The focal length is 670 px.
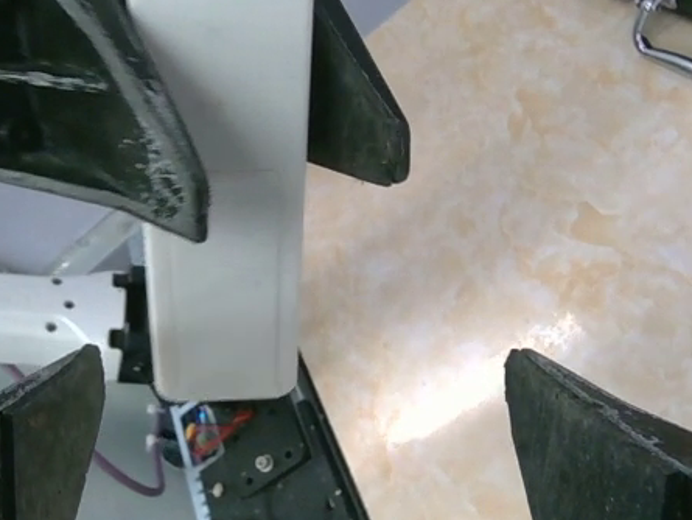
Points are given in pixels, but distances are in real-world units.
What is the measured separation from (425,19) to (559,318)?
33.9 centimetres

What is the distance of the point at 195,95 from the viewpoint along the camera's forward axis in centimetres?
13.2

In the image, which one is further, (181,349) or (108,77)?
(181,349)

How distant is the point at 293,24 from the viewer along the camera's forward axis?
13.0cm

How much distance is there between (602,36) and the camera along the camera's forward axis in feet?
1.773

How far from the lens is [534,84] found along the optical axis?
0.555 metres

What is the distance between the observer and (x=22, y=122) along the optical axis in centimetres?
15.5

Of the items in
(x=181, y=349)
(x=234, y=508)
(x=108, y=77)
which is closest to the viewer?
(x=108, y=77)

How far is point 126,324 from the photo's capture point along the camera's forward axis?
45.3cm

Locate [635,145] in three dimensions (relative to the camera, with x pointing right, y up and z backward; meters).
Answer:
(0.206, 0.081, -0.488)

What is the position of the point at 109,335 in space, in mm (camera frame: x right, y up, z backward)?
(-159, -51, -446)

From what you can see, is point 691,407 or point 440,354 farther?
point 440,354

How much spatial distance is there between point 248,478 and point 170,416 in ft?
0.398

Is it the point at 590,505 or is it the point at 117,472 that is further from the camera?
the point at 117,472

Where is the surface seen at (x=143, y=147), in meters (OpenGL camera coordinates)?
(-0.036, 0.020, -0.119)

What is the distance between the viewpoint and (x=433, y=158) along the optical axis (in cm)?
57.8

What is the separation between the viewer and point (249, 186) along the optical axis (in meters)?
0.142

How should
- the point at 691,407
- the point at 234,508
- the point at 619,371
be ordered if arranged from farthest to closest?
the point at 234,508
the point at 619,371
the point at 691,407

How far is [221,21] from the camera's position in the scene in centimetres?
12.7

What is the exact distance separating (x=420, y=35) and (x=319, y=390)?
349mm

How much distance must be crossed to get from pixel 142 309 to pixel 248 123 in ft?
1.158

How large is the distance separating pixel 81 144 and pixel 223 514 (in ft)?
1.484

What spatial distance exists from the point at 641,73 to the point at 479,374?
0.254 meters
